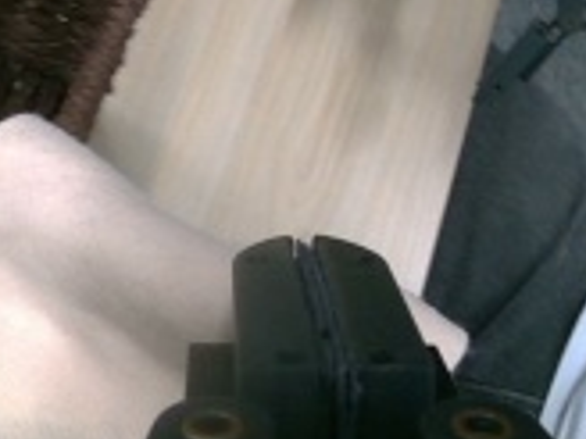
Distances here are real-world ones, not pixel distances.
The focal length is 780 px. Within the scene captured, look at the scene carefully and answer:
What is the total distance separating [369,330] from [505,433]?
2.0 cm

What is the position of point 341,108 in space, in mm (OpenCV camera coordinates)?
(21, -52, 371)

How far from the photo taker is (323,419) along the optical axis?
0.082m

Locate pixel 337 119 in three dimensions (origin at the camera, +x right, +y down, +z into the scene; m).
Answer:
(0.020, -0.046, 0.369)

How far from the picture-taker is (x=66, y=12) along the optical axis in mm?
254

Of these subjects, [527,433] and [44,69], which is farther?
[44,69]

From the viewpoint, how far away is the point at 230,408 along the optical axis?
73mm

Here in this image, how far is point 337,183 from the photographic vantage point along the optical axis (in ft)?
1.187

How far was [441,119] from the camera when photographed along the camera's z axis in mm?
391

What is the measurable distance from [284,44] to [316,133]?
0.147 feet

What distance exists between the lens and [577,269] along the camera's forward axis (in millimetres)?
472

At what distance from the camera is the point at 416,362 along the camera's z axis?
3.20 inches

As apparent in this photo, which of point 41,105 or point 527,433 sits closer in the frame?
point 527,433

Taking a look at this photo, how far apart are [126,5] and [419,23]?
0.219m

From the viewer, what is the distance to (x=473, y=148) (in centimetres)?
46.8

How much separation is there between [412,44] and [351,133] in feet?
0.199

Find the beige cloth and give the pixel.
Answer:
(62, 308)
